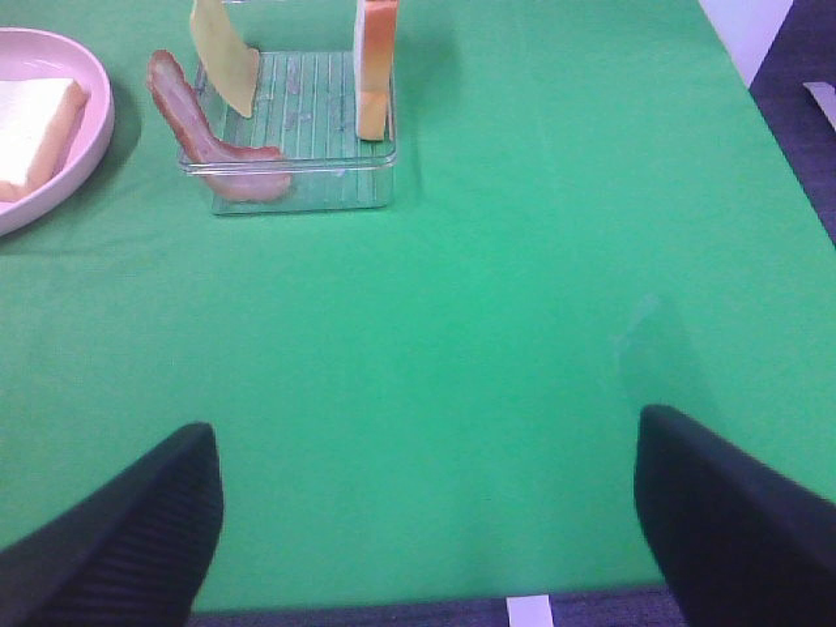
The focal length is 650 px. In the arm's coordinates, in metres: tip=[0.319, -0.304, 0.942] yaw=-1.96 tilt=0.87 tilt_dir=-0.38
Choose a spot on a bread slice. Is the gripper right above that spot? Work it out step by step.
Bread slice: pixel (370, 71)
Going straight down, the gripper lands at: (411, 577)
Offset right in the picture ≈ -0.027 m
Offset up in the picture ≈ 0.295 m
Picture right, in the arm's axes = (cos(yaw), sin(yaw)) = (cos(-1.96), sin(-1.96)) = (-0.379, -0.925)
Picture up, in the arm's axes = (-sin(yaw), cos(yaw)) = (0.925, -0.379)
Move = offset right × picture right + offset up × picture up = -0.027 × (-0.379, -0.925) + 0.295 × (0.925, -0.379) = (0.283, -0.087) m
New position = tip + move = (0.319, -0.304) + (0.283, -0.087) = (0.602, -0.391) m
Length of the move = √(0.283² + (-0.087)²) = 0.296 m
Lined up (within 0.02 m)? 0.296 ≥ 0.02, so no
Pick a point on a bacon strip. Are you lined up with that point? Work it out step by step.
Bacon strip: pixel (175, 98)
Going straight down, the gripper lands at: (411, 577)
Offset right in the picture ≈ -0.141 m
Offset up in the picture ≈ 0.258 m
Picture right, in the arm's axes = (cos(yaw), sin(yaw)) = (cos(-1.96), sin(-1.96)) = (-0.379, -0.925)
Picture up, in the arm's axes = (-sin(yaw), cos(yaw)) = (0.925, -0.379)
Move = offset right × picture right + offset up × picture up = -0.141 × (-0.379, -0.925) + 0.258 × (0.925, -0.379) = (0.292, 0.033) m
New position = tip + move = (0.319, -0.304) + (0.292, 0.033) = (0.611, -0.271) m
Length of the move = √(0.292² + 0.033²) = 0.294 m
Lined up (within 0.02 m)? 0.294 ≥ 0.02, so no
